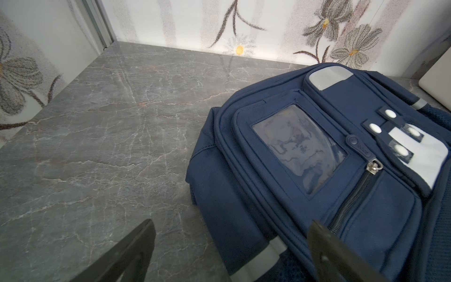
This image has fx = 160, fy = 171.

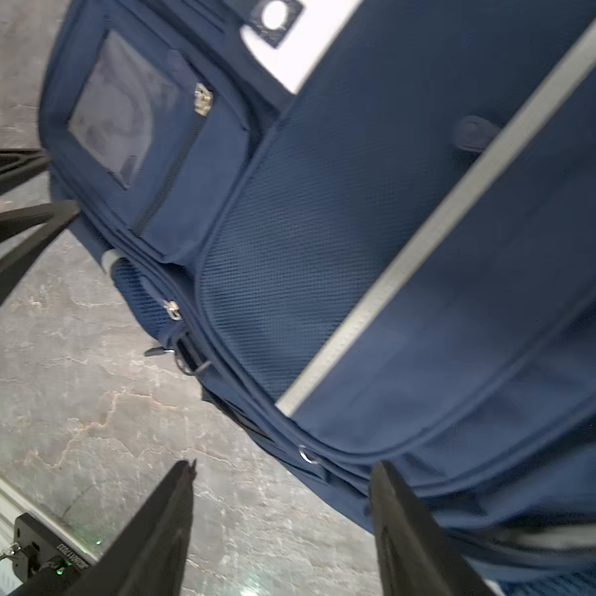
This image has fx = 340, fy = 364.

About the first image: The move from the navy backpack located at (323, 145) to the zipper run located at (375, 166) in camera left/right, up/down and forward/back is 4.5 centimetres to the right, 1.9 centimetres down and 0.9 centimetres back.
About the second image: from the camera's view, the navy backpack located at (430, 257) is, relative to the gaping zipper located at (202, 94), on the right.
